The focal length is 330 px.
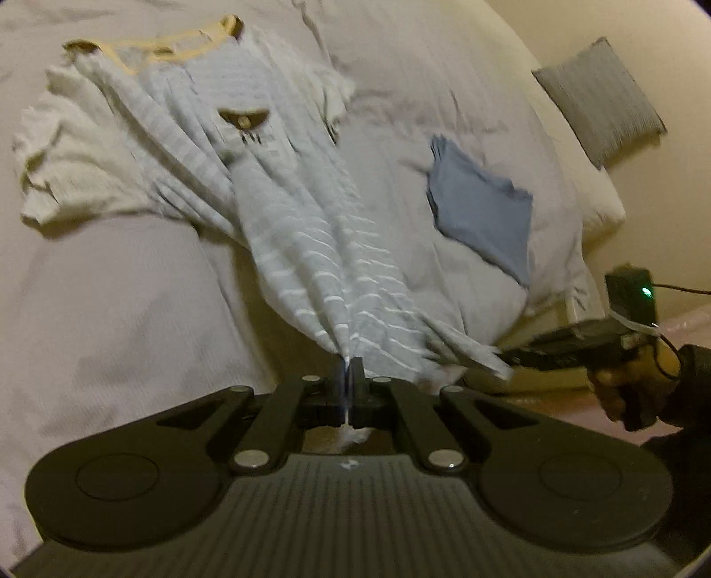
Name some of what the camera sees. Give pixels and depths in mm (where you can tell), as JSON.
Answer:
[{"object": "bed", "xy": [111, 303], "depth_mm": 201}, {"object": "folded blue garment", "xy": [480, 209], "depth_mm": 533}, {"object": "grey cushion", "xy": [600, 98], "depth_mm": 716}, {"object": "cream-coloured sleeves", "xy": [76, 165]}]

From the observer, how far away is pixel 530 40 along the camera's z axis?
32.67 inches

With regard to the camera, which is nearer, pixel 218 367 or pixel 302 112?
pixel 218 367

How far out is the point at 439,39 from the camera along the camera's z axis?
622mm

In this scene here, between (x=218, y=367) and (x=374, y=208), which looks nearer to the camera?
(x=218, y=367)

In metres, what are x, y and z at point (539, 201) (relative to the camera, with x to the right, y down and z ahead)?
(0.433, -0.213, 0.678)

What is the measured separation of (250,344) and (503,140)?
2.356 ft

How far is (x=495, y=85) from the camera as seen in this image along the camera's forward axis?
2.322 feet

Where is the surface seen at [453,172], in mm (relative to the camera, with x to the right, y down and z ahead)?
(167, -202, 524)

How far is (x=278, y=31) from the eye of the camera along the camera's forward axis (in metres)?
0.41

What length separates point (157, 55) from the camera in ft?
0.92

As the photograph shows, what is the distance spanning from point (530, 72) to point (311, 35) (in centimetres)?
82.0

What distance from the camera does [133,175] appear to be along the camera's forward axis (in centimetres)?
23.7

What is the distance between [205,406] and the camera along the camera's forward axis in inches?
3.10

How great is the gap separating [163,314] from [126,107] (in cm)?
22.3

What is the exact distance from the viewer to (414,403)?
0.08 meters

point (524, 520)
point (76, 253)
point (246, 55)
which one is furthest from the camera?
point (246, 55)

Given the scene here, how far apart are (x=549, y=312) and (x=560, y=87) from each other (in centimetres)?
74.5
